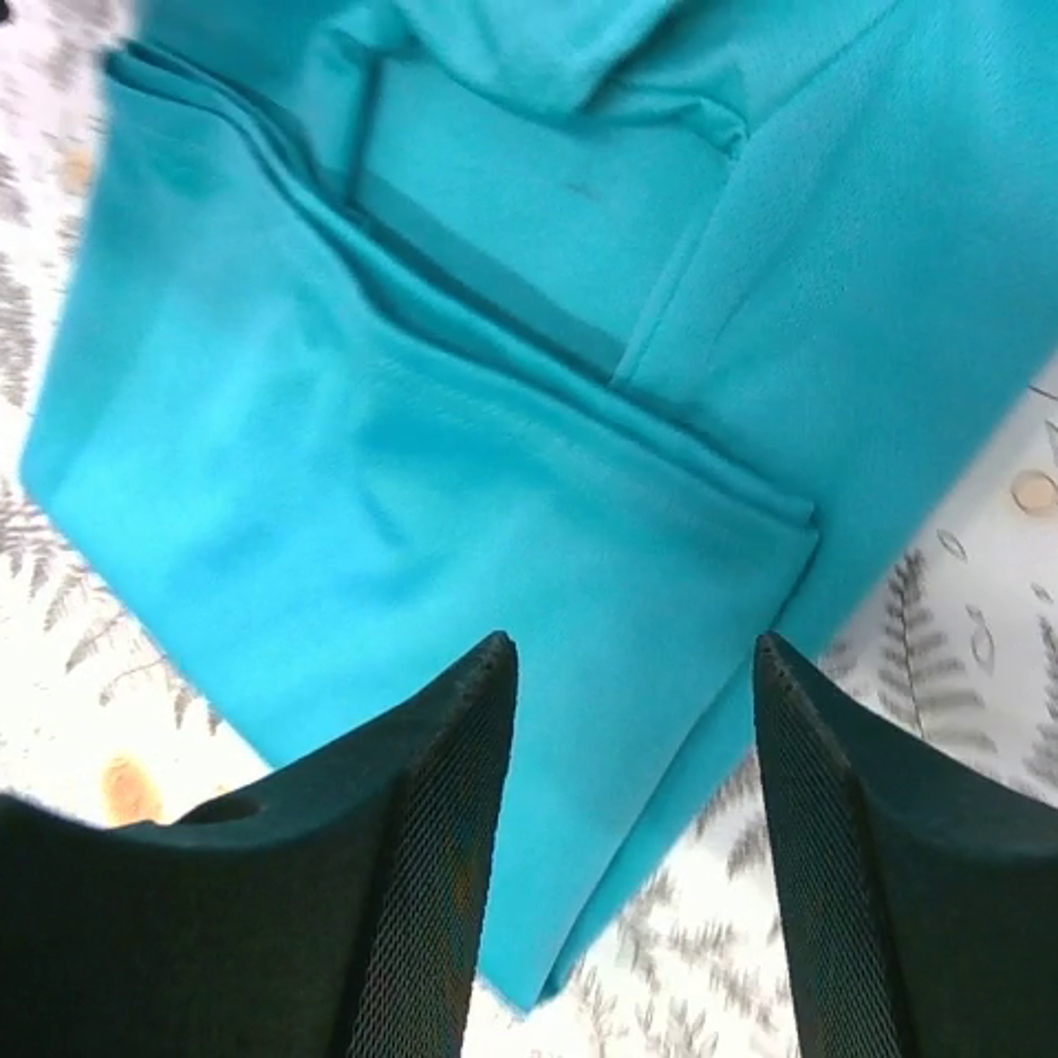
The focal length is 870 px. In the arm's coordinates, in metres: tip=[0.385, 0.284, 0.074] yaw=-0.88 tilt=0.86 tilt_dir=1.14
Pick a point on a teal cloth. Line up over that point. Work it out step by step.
Teal cloth: at (587, 329)
Where the gripper would land: (728, 604)
Gap right in the image: about -0.039 m
Gap up in the image: about 0.062 m
Image right, in the arm's axes = (cos(yaw), sin(yaw)) = (cos(-0.88), sin(-0.88)) = (0.637, -0.771)
Image up, in the arm's axes = (-sin(yaw), cos(yaw)) = (0.771, 0.637)
Move = gap right * image right + gap up * image up = -0.039 * (0.637, -0.771) + 0.062 * (0.771, 0.637) = (0.023, 0.070) m
New position = tip + move = (0.385, 0.284) + (0.023, 0.070) = (0.408, 0.354) m
Distance to move = sqrt(0.023^2 + 0.070^2) = 0.074 m
Lined up before moving (within 0.02 m)? 0.074 >= 0.02, so no
